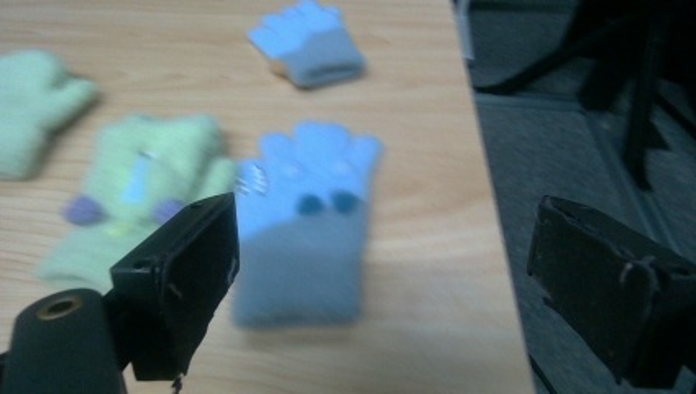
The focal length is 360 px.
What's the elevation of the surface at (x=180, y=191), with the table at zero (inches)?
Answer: 0.8 inches
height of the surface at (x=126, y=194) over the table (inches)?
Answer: 0.8 inches
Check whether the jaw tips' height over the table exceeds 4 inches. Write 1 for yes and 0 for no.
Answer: 0
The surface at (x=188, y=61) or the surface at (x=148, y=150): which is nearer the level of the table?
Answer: the surface at (x=188, y=61)
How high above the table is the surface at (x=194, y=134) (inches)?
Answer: 1.1 inches
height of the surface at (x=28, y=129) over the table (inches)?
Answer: 0.7 inches
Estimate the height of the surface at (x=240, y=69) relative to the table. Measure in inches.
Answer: 0.0 inches
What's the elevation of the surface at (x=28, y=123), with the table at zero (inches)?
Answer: 0.7 inches
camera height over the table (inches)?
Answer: 6.4 inches
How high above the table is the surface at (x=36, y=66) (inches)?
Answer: 1.0 inches
